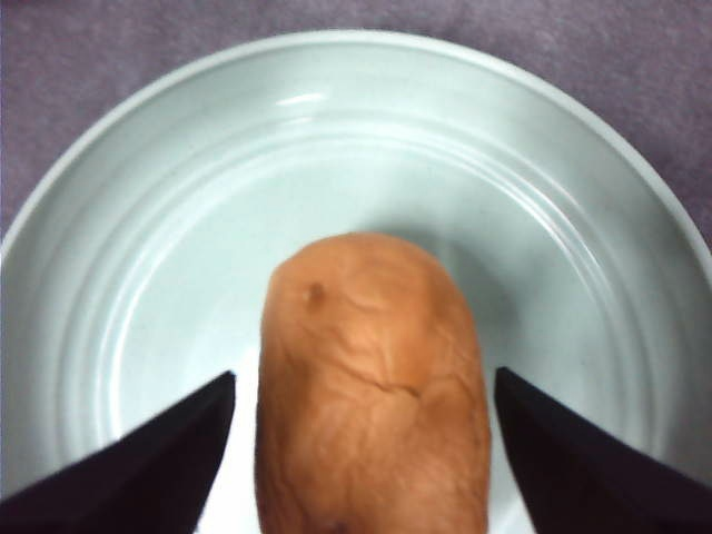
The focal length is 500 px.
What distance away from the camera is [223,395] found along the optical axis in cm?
11.2

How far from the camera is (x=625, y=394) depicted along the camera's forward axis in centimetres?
13.2

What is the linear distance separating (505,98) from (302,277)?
7.1cm

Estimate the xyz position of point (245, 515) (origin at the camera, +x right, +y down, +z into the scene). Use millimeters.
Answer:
(-34, 71, 145)

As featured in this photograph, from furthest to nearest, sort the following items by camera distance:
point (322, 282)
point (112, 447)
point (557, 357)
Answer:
point (557, 357), point (322, 282), point (112, 447)

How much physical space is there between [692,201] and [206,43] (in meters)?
0.16

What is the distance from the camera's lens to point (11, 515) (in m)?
0.07

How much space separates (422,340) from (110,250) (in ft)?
0.33

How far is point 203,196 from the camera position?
5.84 inches

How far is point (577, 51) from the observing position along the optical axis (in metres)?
0.15

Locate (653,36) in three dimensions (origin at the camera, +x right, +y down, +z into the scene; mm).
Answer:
(85, -68, 149)

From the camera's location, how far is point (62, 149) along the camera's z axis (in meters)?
0.17

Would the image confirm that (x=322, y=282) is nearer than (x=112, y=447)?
No

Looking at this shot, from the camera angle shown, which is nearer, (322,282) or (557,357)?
(322,282)

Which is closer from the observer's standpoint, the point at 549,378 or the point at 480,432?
the point at 480,432

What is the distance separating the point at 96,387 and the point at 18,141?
8.8cm

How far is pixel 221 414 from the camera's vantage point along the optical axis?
11.2 centimetres

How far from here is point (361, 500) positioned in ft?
0.30

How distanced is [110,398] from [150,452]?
0.248 feet

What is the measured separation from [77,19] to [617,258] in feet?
0.61

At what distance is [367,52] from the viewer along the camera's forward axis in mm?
134

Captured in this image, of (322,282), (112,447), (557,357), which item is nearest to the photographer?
(112,447)

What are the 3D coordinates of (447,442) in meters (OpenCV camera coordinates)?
(0.016, 0.034, 0.096)
